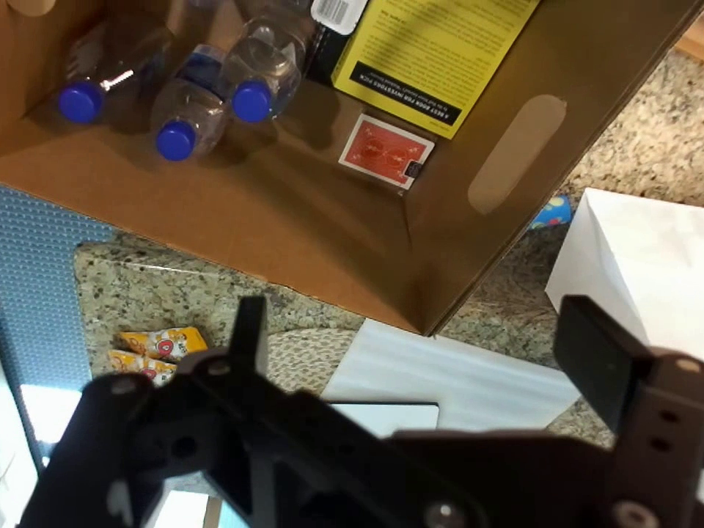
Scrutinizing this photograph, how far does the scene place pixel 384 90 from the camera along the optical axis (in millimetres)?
549

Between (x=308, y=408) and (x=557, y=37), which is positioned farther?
(x=557, y=37)

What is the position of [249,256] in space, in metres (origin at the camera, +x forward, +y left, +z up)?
(0.441, 0.085, 0.006)

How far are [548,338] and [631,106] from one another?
0.28m

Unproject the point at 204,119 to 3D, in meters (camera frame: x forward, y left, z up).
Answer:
(0.465, 0.130, 0.127)

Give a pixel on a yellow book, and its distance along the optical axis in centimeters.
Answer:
(436,58), 53.0 centimeters

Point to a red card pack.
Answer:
(387, 150)

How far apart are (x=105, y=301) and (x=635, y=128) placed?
64.5 centimetres

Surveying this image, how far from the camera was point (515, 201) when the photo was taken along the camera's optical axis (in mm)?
412

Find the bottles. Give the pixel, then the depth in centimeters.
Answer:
(190, 114), 45.8 centimeters

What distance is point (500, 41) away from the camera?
1.713ft

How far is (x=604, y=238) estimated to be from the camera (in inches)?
22.01

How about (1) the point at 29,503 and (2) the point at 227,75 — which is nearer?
(1) the point at 29,503

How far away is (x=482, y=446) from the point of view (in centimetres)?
9.5

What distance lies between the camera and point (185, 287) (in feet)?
2.02

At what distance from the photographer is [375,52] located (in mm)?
527

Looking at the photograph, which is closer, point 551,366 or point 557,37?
point 557,37

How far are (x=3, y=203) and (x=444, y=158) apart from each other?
1617mm

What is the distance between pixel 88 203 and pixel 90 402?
1.127 feet

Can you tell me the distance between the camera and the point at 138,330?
655 millimetres

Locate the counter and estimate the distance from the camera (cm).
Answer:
(195, 282), 61.2 cm
